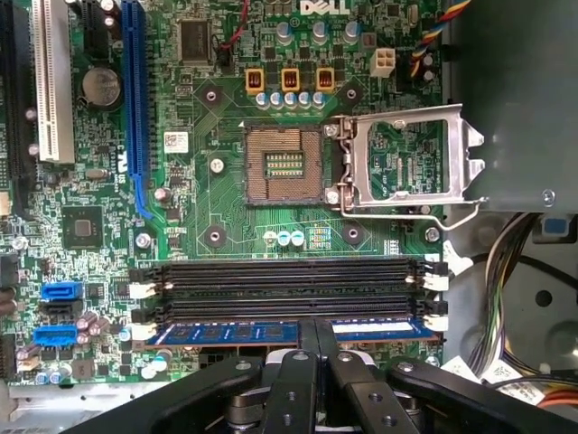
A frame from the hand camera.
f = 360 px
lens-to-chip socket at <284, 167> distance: 0.192 meters
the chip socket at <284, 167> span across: 0.040 meters
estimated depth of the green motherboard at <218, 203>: 0.194 meters
